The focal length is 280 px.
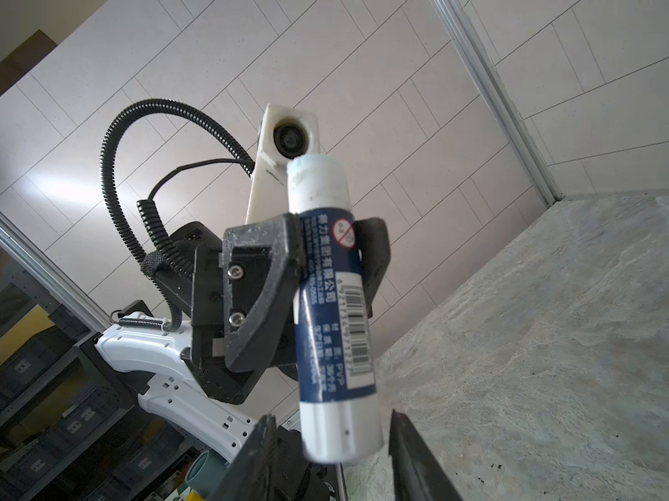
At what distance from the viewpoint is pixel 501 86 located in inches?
26.65

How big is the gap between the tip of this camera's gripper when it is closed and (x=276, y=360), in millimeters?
55

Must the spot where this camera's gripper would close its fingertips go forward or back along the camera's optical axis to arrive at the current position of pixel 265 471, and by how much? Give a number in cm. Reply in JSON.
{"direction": "back", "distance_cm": 2.0}

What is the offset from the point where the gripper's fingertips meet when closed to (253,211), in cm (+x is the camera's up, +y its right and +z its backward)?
(8.0, -5.0, -9.0)

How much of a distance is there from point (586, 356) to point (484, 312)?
19.3 centimetres

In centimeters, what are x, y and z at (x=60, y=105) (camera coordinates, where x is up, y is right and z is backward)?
(29.6, -59.4, -63.0)

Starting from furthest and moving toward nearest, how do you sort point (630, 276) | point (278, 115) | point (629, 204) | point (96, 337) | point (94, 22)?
1. point (94, 22)
2. point (629, 204)
3. point (630, 276)
4. point (96, 337)
5. point (278, 115)

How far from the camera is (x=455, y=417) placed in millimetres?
412

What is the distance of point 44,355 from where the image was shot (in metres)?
1.544

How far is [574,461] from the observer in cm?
28.3

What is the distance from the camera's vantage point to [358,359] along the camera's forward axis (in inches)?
3.27

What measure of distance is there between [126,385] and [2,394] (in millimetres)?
2059

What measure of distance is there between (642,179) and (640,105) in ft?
0.451

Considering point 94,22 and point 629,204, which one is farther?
point 94,22

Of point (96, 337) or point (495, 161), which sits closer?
point (96, 337)

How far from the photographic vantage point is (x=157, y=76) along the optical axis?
64.5 cm

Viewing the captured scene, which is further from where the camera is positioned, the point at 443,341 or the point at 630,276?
the point at 443,341

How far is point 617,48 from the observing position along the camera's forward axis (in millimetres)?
467

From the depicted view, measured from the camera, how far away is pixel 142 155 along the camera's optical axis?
2.138 feet

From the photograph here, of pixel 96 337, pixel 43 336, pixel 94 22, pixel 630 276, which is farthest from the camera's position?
pixel 43 336

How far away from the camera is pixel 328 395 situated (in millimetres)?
79

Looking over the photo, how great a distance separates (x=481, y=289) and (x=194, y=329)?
612 mm

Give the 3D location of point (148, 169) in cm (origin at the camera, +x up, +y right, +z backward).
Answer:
(17.2, -42.7, -65.5)

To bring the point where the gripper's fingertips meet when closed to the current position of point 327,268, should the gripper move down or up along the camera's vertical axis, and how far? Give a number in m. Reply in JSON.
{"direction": "up", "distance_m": 0.051}

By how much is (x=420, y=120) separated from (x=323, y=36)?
28.1cm

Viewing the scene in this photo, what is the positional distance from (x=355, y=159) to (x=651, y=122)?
0.517 m

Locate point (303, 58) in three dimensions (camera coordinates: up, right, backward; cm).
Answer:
(40.4, -7.1, -66.7)
